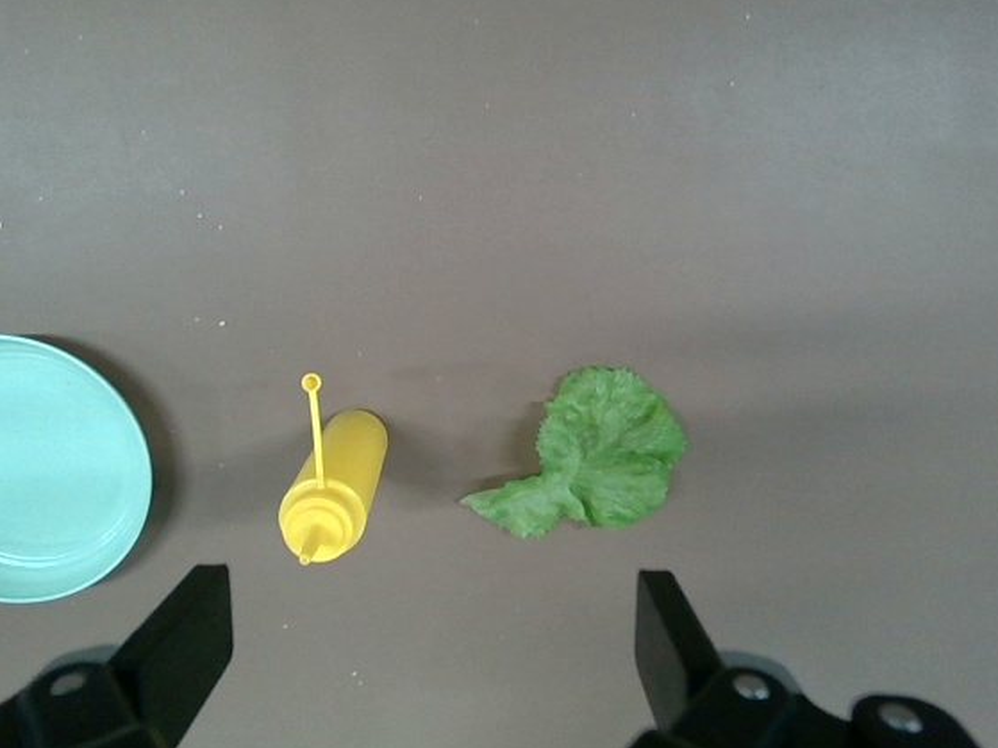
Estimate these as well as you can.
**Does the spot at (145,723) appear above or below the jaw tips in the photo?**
In the photo, the spot at (145,723) is below the jaw tips.

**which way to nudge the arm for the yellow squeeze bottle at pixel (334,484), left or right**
The answer is left.

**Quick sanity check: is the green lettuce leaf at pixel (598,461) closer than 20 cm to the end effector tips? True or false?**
false

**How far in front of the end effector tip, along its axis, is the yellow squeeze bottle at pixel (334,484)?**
21.2 cm in the pointing direction.

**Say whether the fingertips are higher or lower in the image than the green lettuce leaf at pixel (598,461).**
The fingertips are lower in the image.

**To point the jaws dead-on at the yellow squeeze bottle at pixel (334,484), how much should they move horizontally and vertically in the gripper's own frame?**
Move 7.1 cm to the left and 4.8 cm down.

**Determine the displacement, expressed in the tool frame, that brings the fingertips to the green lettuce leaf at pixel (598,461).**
In the end effector's own frame, reaching the green lettuce leaf at pixel (598,461) takes a move of 9.8 cm to the right, 7.6 cm down and 34.3 cm forward.

